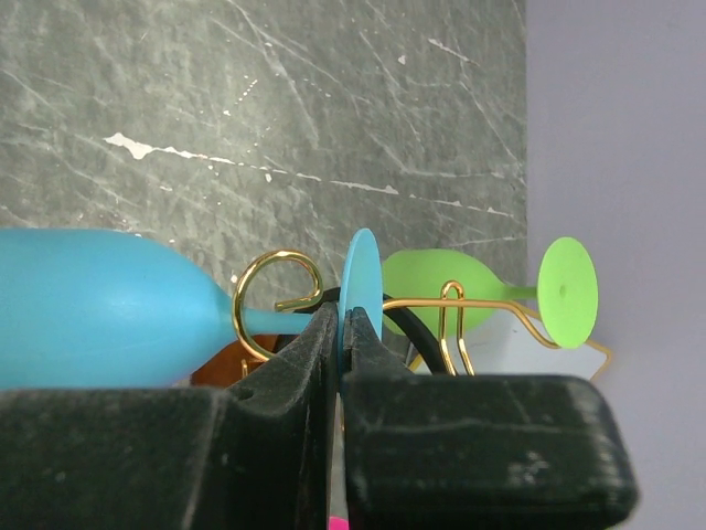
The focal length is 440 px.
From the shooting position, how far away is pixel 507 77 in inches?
27.42

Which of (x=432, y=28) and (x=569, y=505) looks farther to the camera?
(x=432, y=28)

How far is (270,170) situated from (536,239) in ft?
1.47

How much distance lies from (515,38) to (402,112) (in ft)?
1.00

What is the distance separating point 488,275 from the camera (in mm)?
359

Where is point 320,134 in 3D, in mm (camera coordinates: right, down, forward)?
(-47, -145, 494)

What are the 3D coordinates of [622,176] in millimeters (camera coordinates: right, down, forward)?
(360, -118, 592)

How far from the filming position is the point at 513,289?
339 millimetres

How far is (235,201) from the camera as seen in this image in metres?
0.44

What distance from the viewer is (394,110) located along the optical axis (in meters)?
0.56

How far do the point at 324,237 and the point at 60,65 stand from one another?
28.4cm

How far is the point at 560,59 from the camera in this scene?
679 mm

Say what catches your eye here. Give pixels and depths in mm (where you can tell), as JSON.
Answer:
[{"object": "blue bowl", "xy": [89, 305], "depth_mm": 148}, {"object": "rack", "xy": [238, 297]}]

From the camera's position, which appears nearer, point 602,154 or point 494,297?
point 494,297

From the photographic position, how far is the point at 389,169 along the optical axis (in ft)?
1.80

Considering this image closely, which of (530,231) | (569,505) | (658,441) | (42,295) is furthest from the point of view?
(530,231)

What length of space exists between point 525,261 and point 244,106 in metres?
0.49

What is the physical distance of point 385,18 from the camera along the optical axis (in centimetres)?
55.6
